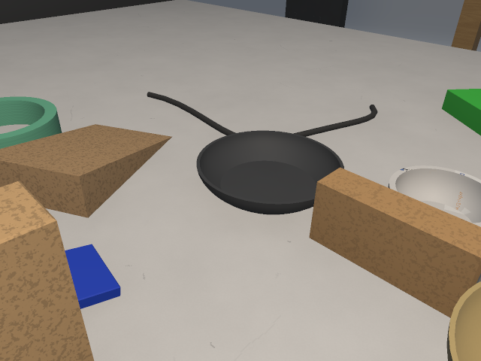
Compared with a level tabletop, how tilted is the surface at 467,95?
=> 1 deg
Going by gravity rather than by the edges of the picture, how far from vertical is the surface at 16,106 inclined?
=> 0 deg
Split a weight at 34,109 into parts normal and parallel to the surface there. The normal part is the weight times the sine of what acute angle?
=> 0 deg
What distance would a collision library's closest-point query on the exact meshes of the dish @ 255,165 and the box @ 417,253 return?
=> 0.5 cm
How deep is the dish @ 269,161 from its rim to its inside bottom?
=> 1.9 cm
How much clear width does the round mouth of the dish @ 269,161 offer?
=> 10.1 cm
